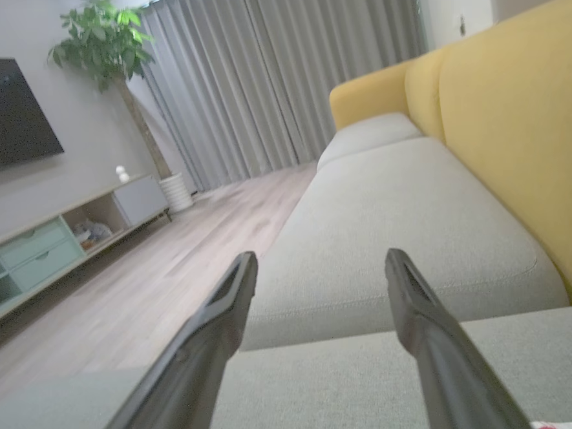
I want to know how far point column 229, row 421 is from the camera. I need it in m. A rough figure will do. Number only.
0.3
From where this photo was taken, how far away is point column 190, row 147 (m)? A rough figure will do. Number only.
4.0
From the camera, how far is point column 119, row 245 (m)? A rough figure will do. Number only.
2.9
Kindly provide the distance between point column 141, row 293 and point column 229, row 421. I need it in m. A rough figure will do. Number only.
1.6
